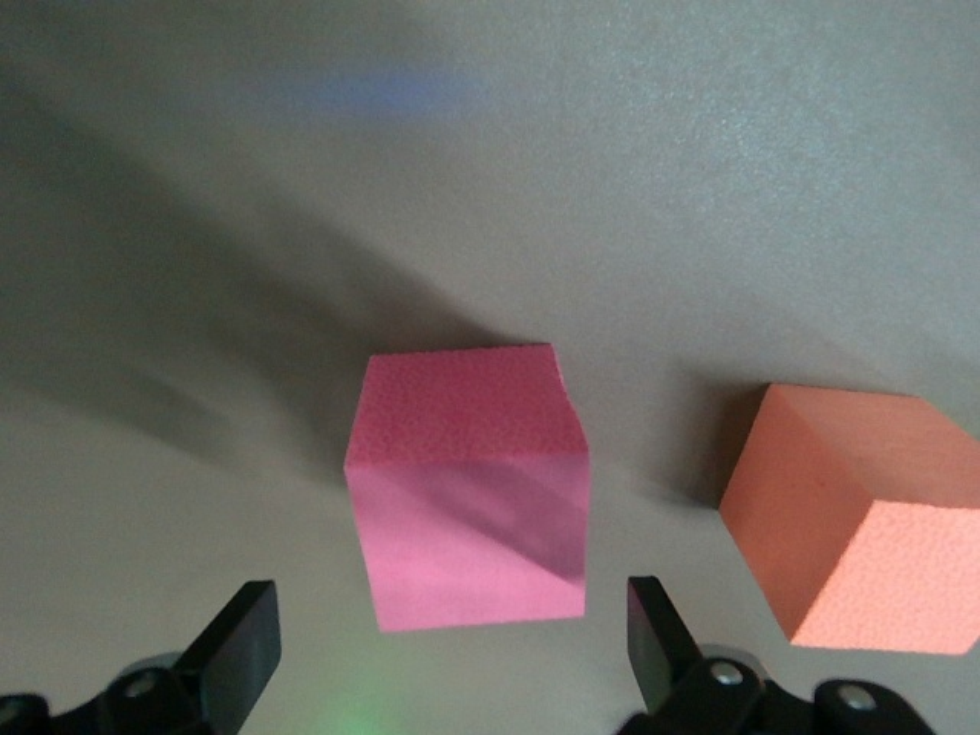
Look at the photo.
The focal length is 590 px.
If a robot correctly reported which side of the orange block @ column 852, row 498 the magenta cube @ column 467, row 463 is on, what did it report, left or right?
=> Left.
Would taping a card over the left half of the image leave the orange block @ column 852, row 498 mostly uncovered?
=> Yes.
